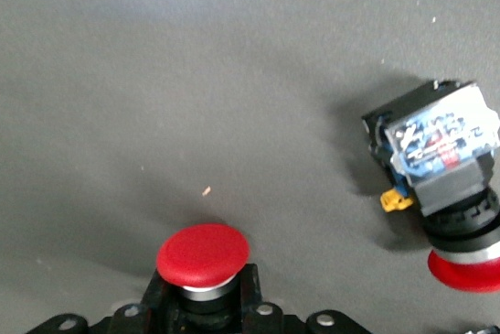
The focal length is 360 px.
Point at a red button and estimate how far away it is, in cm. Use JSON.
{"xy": [202, 255], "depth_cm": 13.7}
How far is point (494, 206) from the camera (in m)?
0.126
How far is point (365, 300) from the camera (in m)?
0.176
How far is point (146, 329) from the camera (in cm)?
10.7
